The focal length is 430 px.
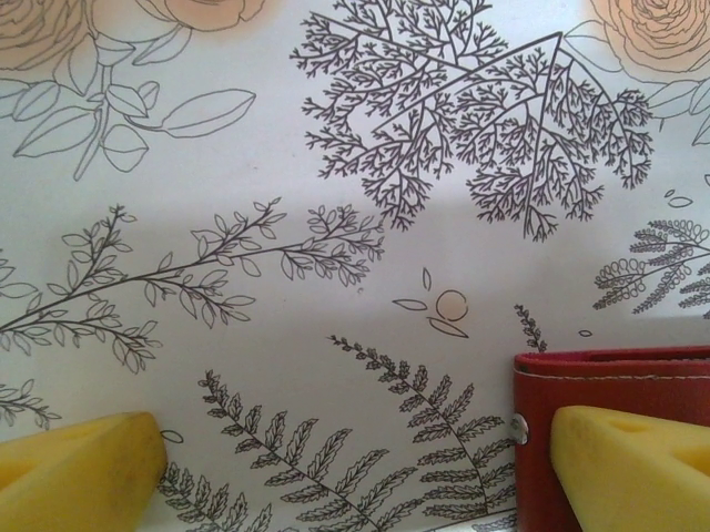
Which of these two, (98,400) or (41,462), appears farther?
(98,400)

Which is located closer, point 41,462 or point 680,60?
point 41,462

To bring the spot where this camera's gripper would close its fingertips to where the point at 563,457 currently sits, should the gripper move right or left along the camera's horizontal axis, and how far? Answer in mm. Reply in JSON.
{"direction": "right", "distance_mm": 42}

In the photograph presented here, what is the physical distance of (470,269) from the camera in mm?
99

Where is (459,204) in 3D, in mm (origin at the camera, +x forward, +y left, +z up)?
(98, -23, 14)

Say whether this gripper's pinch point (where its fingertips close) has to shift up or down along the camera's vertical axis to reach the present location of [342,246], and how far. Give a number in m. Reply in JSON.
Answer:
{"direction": "up", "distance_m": 0.039}

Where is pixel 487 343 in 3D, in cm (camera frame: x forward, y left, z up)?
(10.0, -3.0, -1.8)

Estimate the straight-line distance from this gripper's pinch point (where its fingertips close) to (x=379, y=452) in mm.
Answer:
10

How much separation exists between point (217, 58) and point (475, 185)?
2.47 inches

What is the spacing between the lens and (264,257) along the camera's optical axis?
0.309 feet

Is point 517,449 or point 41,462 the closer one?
point 41,462

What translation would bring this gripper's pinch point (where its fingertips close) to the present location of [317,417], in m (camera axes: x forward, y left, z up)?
(0.003, 0.011, 0.001)

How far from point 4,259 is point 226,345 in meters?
0.049

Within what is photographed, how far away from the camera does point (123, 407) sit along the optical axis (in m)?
0.092

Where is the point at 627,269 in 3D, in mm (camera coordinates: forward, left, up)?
(103, -64, -1)

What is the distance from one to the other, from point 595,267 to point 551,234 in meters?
0.014

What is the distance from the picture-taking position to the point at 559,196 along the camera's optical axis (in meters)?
0.101

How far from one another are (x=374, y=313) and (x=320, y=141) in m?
0.040

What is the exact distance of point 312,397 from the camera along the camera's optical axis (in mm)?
96

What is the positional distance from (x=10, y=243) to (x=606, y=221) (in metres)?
0.132

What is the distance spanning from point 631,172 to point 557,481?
0.074 m

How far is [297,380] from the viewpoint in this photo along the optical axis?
96mm

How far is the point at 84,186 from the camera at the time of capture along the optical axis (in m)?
0.090

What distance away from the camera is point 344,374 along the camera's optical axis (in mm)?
97

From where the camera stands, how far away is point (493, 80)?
3.86 inches
